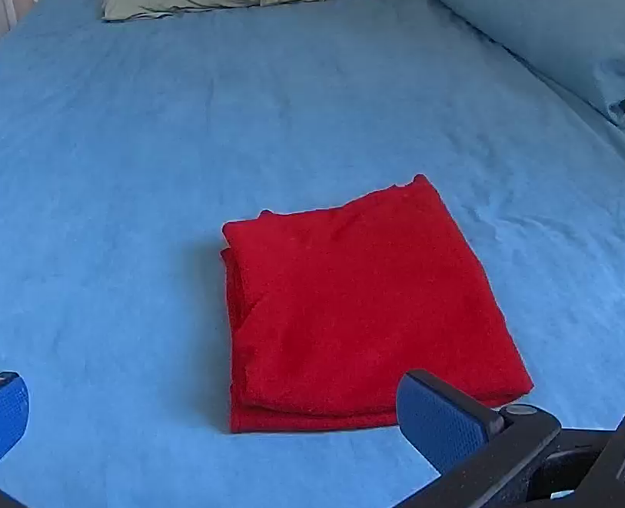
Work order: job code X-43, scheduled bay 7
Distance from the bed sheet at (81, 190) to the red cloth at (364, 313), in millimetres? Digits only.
395
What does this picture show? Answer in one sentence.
A folded red cloth lies on a blue fabric-covered surface that looks like a bed, with parts of a black and blue gripper in the foreground.
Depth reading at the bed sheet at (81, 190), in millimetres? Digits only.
651
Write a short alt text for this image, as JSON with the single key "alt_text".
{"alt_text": "Folded red cloth on a blue bed sheet, with gripper fingers at the lower edges"}
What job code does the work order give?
X-43
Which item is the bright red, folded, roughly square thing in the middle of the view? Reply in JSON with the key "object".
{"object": "folded cloth"}
